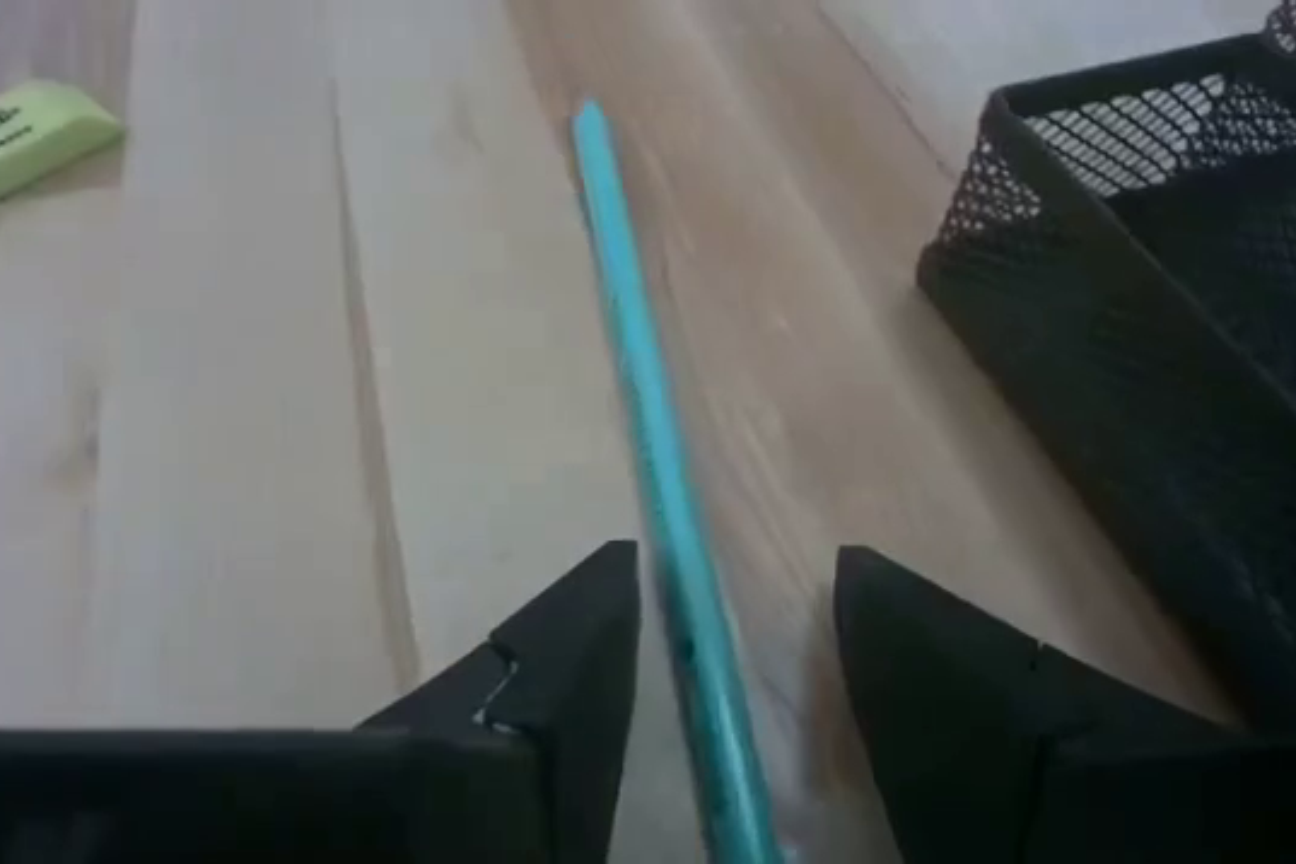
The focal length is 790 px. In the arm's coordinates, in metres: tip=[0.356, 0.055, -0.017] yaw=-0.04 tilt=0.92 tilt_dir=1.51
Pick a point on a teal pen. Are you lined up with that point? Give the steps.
Teal pen: pixel (727, 768)
Where the gripper would land if lowered vertically: (736, 586)
Offset right in the picture ≈ -0.002 m
Offset up in the picture ≈ -0.025 m
Picture right, in the arm's axes = (cos(yaw), sin(yaw)) = (cos(-0.04), sin(-0.04)) = (0.999, -0.040)
Picture up, in the arm's axes = (-sin(yaw), cos(yaw)) = (0.040, 0.999)
Move = offset right × picture right + offset up × picture up = -0.002 × (0.999, -0.040) + (-0.025) × (0.040, 0.999) = (-0.003, -0.025) m
New position = tip + move = (0.356, 0.055) + (-0.003, -0.025) = (0.353, 0.030) m
Distance to move = √((-0.003)² + (-0.025)²) = 0.025 m
Lined up (within 0.02 m)? 0.025 ≥ 0.02, so no
